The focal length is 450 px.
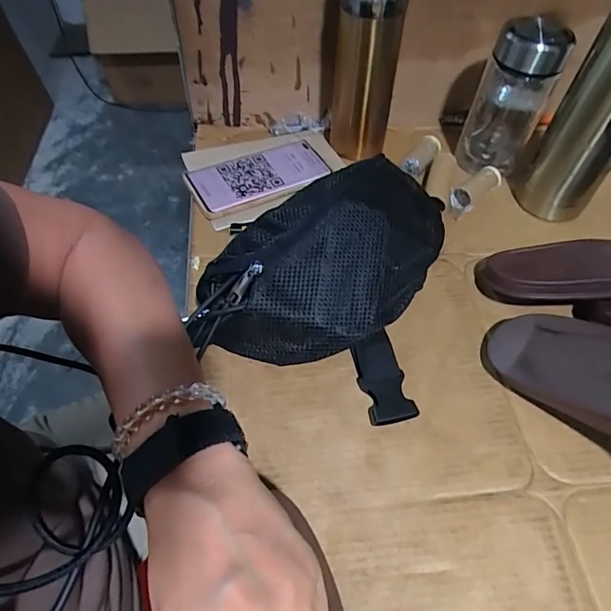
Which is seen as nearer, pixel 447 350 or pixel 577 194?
pixel 447 350

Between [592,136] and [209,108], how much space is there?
444 millimetres

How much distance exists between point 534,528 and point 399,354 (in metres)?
0.161

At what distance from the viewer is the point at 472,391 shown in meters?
0.392

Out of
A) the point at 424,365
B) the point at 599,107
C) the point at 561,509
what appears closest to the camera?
the point at 561,509

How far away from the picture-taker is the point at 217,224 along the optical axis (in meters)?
0.496

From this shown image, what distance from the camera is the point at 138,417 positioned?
0.234 m

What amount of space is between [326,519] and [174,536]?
6.21 inches

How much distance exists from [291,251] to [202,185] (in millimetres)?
190

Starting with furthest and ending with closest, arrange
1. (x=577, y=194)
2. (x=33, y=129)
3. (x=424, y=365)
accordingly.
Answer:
(x=33, y=129) > (x=577, y=194) > (x=424, y=365)

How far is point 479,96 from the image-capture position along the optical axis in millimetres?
524

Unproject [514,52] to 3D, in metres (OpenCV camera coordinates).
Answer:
(0.217, -0.263, 0.471)

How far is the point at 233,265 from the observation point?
38.6 centimetres

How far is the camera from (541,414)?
1.257ft

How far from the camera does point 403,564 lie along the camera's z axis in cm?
31.1

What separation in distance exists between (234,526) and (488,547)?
0.215 m

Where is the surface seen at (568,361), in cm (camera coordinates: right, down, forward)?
(21.1, 4.5, 36.3)

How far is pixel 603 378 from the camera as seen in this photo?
13.46 inches

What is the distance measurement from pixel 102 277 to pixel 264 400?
15.9 cm

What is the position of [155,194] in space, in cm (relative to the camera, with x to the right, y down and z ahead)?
(-59.0, -43.7, 178.6)

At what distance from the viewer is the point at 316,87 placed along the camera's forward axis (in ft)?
1.952

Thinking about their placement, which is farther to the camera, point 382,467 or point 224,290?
point 224,290

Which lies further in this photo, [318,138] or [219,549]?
[318,138]
